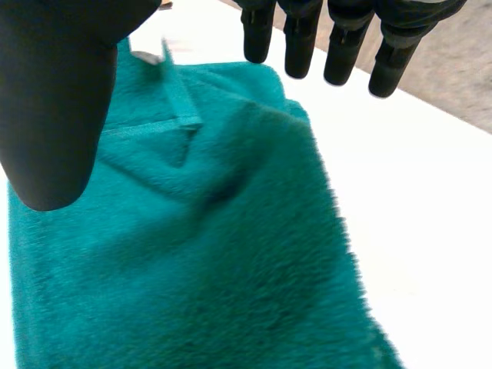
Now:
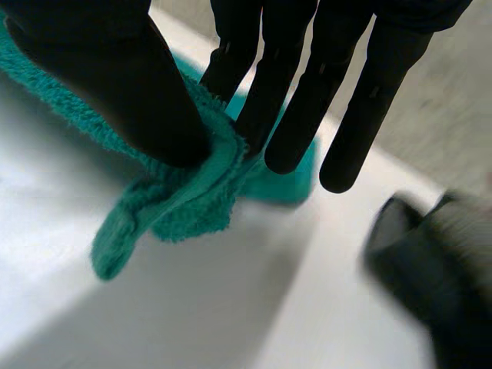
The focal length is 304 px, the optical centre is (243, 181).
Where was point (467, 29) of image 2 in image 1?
out of view
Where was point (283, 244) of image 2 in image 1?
out of view
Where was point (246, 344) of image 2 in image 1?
out of view
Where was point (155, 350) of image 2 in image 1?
out of view
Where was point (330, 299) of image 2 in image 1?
out of view
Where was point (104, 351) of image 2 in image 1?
out of view
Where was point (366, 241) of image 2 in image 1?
out of view
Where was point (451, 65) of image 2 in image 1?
out of view
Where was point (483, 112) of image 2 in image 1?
out of view
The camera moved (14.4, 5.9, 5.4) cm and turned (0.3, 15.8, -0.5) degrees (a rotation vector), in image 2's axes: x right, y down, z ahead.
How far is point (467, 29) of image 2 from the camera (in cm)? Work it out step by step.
Same point in image 1: out of view, so can't triangulate
Depth by eye: about 45.0 cm
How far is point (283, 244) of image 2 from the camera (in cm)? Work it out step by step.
Same point in image 1: out of view, so can't triangulate
Depth by eye: about 20.3 cm
